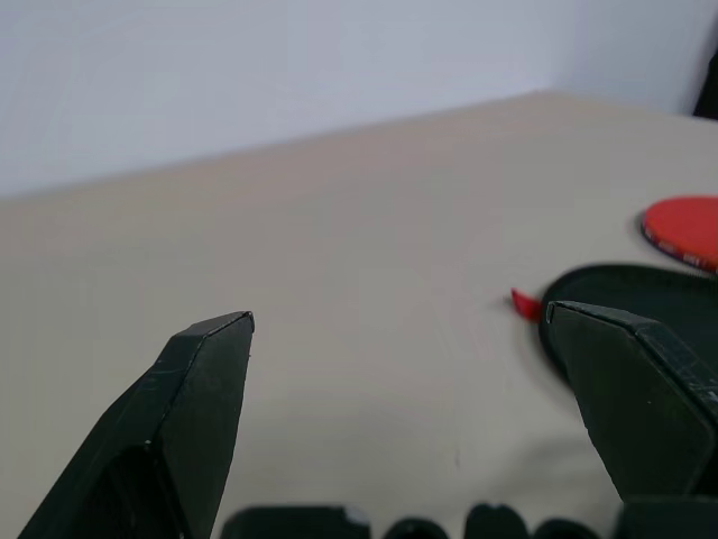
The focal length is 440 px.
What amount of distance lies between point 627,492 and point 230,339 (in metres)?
0.078

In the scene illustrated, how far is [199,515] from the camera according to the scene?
7.0 centimetres

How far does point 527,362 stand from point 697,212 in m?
0.263

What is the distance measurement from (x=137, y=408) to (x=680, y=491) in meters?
0.080

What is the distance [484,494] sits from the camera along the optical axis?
20.0cm

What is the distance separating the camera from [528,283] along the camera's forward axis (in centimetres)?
32.6

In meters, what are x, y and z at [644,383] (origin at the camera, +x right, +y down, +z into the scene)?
(0.047, 0.018, 0.072)

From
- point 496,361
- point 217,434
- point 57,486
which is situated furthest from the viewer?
point 496,361

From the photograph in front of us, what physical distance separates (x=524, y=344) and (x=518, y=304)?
0.032m

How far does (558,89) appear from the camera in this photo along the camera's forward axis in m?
0.861

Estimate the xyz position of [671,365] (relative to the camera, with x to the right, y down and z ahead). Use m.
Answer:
(0.048, 0.014, 0.067)

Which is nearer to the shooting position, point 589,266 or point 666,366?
point 666,366

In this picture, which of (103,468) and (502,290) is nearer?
(103,468)

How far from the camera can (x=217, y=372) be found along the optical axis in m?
0.080

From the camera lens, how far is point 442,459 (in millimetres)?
214

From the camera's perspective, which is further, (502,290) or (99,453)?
(502,290)

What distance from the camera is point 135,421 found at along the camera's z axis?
0.062 meters

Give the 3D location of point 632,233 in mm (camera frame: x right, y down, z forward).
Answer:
(239, -35, 384)

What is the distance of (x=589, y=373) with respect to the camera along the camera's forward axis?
90mm

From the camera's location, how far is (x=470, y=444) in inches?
8.70

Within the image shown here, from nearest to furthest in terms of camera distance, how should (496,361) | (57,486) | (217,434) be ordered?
(57,486) < (217,434) < (496,361)
